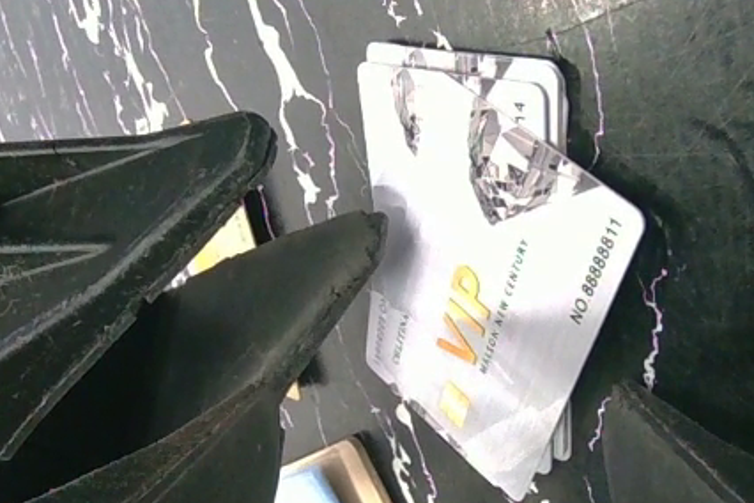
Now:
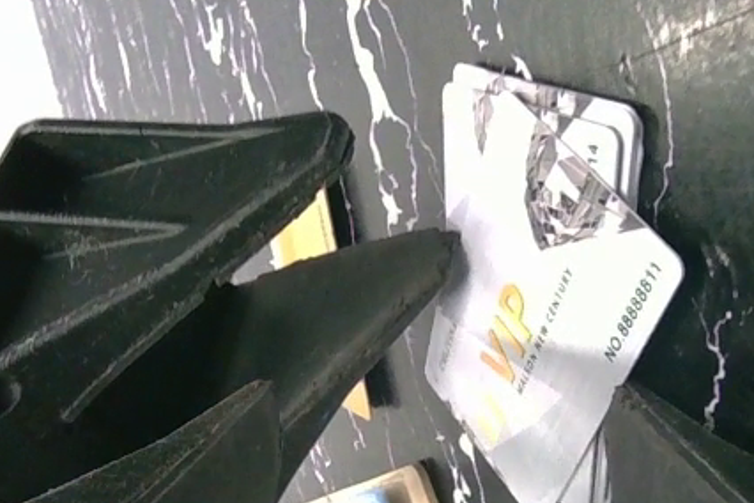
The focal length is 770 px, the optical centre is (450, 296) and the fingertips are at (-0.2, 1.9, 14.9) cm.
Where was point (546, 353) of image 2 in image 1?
[508, 327]
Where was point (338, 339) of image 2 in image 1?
[270, 336]
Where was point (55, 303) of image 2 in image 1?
out of view
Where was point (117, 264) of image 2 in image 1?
[42, 291]
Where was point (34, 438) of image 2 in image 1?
out of view
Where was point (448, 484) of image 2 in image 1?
[386, 454]
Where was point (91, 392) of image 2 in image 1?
[26, 426]
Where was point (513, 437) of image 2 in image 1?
[480, 415]
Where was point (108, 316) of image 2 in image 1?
[35, 346]
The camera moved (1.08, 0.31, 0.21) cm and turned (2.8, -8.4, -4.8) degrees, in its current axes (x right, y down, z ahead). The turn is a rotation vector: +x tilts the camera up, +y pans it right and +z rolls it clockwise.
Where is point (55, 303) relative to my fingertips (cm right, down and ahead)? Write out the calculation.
Same point in image 1: out of view, so can't triangulate
Depth ~ 16.0 cm
Right of the camera = (x - centre x) * depth / focal length = (55 - 450) * 16.0 / 770 = -8.2 cm
Down from the camera = (y - centre y) * depth / focal length = (303 - 296) * 16.0 / 770 = 0.1 cm
From the fingertips = (right, down, depth) - fingertips = (-8.2, 0.1, 16.0) - (-0.2, 1.9, 14.9) = (-8.0, -1.8, 1.1) cm
Would closing now pinch that exact spot? no
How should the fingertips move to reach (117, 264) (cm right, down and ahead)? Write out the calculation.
Same point in image 1: (42, 291)
Lens distortion: small
With the camera's turn undone = (42, 291) rotated by (-2.8, 8.4, 4.8) degrees = (177, 300)
Disparity in x = 177 - 117 = 60 px
Pixels from centre = 177 - 450 = -273 px
Depth = (focal length * move right - pixels from centre * move ahead) / disparity = (770 * 1.08 - (-273) * 0.21) / 60 = (831.6 - (-57.33)) / 60 = 888.93 / 60 = 14.8 cm
Right of the camera = (x - centre x) * depth / focal length = (117 - 450) * 14.8 / 770 = -6.4 cm
Down from the camera = (y - centre y) * depth / focal length = (264 - 296) * 14.8 / 770 = -0.6 cm
From the fingertips = (right, down, depth) - fingertips = (-6.4, -0.6, 14.8) - (-0.2, 1.9, 14.9) = (-6.2, -2.5, -0.1) cm
Would closing now pinch that exact spot? no
